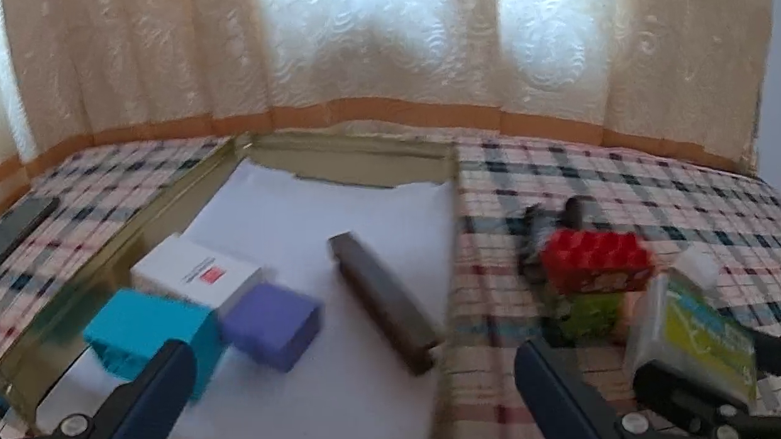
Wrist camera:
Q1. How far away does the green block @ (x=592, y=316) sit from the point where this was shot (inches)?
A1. 6.9 in

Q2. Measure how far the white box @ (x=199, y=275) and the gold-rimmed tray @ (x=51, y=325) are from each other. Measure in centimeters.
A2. 9.4 cm

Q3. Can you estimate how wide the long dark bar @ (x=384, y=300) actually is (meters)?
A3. 0.024 m

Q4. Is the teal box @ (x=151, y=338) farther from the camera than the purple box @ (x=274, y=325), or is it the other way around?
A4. The purple box

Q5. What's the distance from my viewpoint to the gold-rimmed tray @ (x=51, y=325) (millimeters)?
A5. 157 mm

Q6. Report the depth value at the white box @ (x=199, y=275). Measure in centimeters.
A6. 20.3 cm

